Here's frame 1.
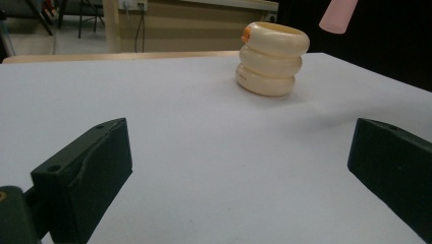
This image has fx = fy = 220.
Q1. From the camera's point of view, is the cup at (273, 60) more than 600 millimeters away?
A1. Nope

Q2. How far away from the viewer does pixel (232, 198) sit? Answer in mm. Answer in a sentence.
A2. I'd say 184 millimeters.

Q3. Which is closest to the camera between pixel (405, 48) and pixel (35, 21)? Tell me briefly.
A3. Pixel (405, 48), it seems.

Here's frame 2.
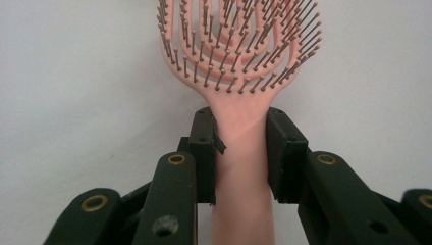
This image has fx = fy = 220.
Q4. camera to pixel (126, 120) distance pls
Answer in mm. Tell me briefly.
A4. 137 millimeters, roughly.

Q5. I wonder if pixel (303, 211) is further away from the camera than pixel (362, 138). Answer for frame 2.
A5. Nope

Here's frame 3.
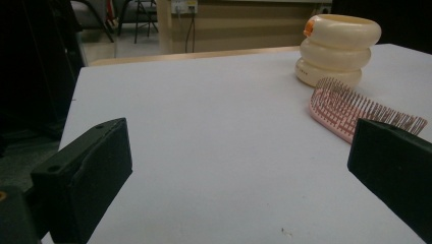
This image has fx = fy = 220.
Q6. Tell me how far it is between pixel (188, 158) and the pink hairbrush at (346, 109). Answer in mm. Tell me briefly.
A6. Just about 190 millimeters.

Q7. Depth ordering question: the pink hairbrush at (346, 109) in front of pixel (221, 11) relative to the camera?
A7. Yep

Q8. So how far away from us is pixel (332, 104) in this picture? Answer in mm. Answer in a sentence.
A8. It's about 268 millimeters away.

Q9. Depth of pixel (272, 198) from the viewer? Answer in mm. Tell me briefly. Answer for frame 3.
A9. Around 176 millimeters.

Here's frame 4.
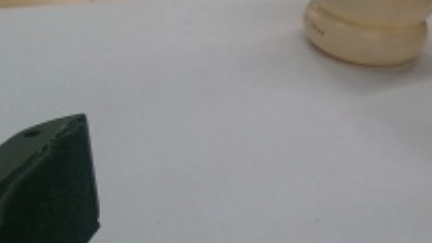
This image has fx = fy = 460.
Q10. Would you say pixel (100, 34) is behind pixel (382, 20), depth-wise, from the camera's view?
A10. Yep

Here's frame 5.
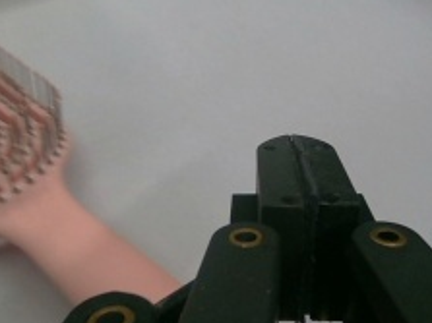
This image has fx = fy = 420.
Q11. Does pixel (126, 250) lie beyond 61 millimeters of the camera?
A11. Yep

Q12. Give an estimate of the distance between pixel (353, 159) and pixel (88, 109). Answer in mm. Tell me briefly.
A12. About 122 millimeters, straight-line.

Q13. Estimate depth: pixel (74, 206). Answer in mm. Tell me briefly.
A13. Close to 153 millimeters.

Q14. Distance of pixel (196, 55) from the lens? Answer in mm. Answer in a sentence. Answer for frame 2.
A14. The camera is 90 millimeters from pixel (196, 55).

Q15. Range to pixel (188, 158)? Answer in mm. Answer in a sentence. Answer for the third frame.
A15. I'd estimate 209 millimeters.

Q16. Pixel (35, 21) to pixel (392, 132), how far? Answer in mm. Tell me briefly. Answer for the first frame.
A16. Best guess: 4151 millimeters.

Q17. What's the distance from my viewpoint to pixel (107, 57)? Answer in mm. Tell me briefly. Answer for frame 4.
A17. About 349 millimeters from the camera.

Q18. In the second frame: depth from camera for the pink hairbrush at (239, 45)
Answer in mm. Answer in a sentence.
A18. That's 93 millimeters.

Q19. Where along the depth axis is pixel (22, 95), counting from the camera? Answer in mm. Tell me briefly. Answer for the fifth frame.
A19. Around 179 millimeters.

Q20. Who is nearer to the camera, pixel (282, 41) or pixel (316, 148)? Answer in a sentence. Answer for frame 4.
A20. It's pixel (316, 148).

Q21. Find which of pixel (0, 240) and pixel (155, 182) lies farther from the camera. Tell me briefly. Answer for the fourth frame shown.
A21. Probably pixel (155, 182).

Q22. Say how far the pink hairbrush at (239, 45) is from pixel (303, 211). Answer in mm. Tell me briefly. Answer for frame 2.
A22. Straight line: 68 millimeters.

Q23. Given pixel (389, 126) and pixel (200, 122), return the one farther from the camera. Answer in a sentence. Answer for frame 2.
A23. It's pixel (389, 126).

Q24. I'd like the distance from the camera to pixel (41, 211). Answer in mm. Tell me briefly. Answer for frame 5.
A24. Around 148 millimeters.

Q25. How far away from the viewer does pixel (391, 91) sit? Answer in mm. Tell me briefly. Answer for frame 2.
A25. Close to 160 millimeters.

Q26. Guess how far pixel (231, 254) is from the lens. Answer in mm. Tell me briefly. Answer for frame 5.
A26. About 69 millimeters.

